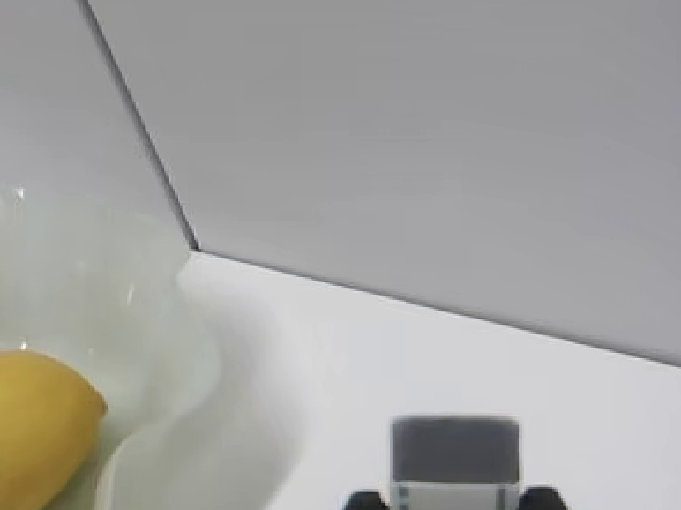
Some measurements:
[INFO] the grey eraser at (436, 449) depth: 10 centimeters
